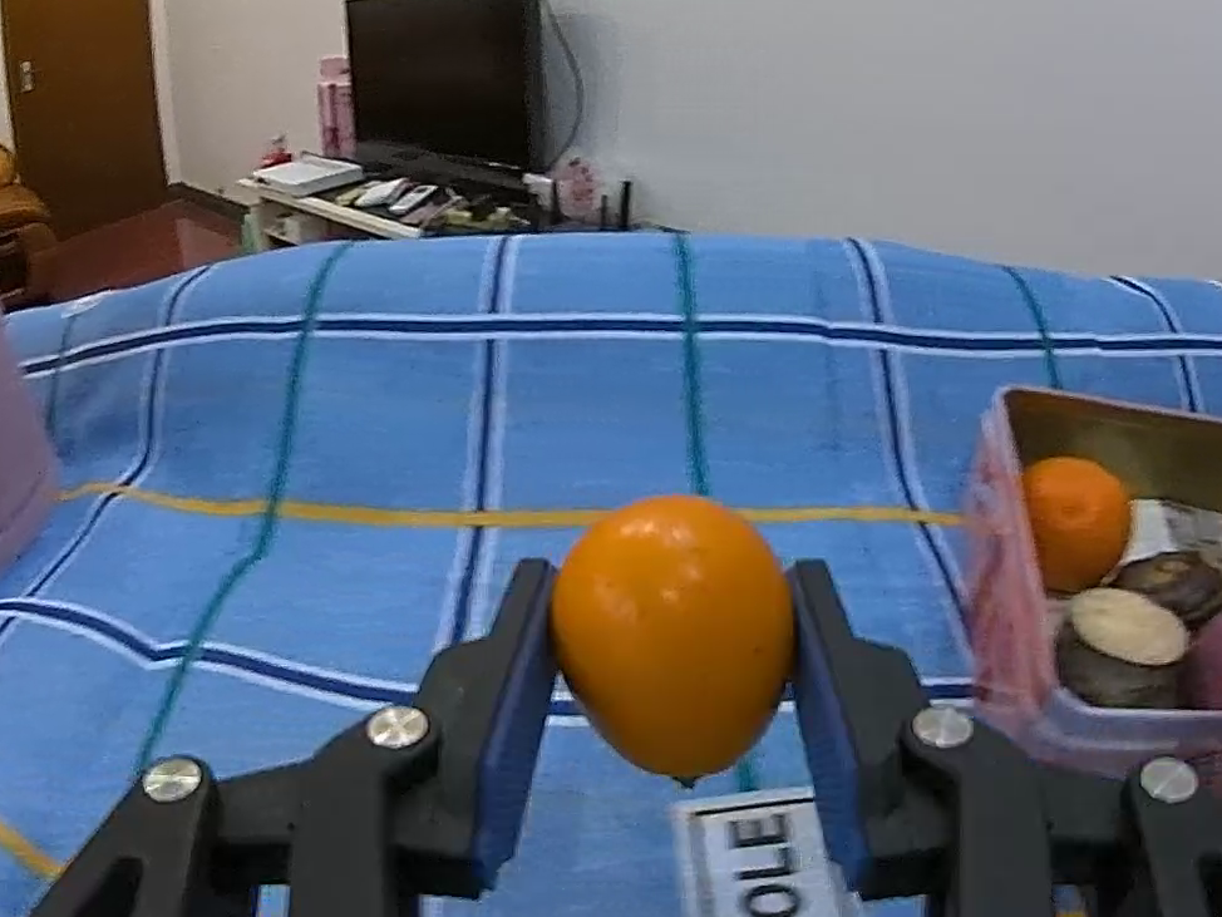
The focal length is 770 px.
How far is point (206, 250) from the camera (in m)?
2.896
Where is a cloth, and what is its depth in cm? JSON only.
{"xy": [313, 452], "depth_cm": 26.5}
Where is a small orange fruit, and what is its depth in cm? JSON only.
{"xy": [675, 627], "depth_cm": 9.6}
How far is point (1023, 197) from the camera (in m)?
1.181
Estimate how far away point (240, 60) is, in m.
2.691
